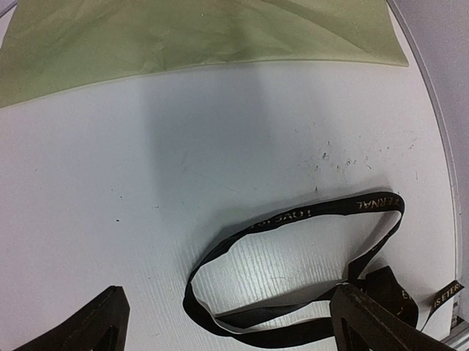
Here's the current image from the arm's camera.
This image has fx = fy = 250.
Of the right or left border of the picture, which does the black ribbon located at column 379, row 284 sit nearer to? right
From the camera's view, to sweep the black ribbon located at column 379, row 284 away from the gripper, do you sweep to the right? yes
